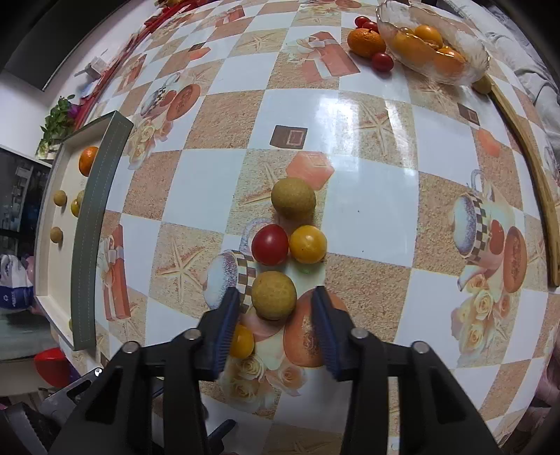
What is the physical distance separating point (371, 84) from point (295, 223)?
14.1 cm

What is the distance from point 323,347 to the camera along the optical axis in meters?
0.09

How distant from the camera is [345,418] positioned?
10.8 centimetres

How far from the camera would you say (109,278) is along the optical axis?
175mm

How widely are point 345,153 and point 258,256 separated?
9.0 cm

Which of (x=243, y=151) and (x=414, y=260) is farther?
(x=243, y=151)

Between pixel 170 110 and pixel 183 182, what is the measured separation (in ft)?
0.34

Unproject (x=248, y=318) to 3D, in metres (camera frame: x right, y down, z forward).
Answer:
(-0.017, 0.053, 0.136)

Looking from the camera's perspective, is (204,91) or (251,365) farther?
(204,91)

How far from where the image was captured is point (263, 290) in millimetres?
112

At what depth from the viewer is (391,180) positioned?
124mm

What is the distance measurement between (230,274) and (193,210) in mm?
59

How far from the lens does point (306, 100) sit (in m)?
0.15

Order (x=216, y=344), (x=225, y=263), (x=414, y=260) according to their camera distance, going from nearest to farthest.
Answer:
(x=216, y=344) < (x=414, y=260) < (x=225, y=263)

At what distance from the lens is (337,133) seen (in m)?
0.14

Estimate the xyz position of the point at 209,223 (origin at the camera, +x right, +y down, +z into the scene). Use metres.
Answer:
(-0.048, -0.011, 0.152)

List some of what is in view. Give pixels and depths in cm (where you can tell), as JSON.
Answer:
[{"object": "tan longan", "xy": [274, 295], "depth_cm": 11.0}, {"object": "grey-rimmed tray", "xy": [88, 224]}, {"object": "tabletop", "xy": [368, 196], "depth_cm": 12.7}, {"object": "red cherry tomato", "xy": [270, 244], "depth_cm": 11.9}]

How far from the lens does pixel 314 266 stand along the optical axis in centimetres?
13.0
